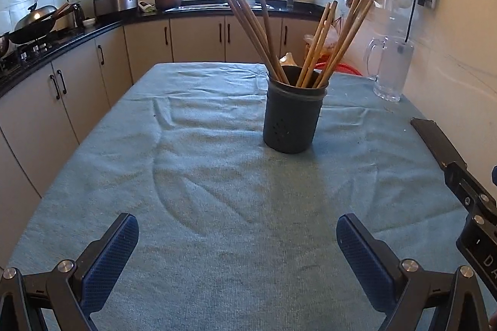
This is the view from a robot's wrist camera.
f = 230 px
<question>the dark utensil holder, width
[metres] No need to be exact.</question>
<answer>0.07 m.</answer>
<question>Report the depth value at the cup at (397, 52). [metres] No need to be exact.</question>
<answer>0.42 m.</answer>
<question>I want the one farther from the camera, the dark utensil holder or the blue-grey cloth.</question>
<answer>The dark utensil holder.</answer>
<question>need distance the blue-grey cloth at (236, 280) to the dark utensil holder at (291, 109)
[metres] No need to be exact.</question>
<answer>0.20 m.</answer>
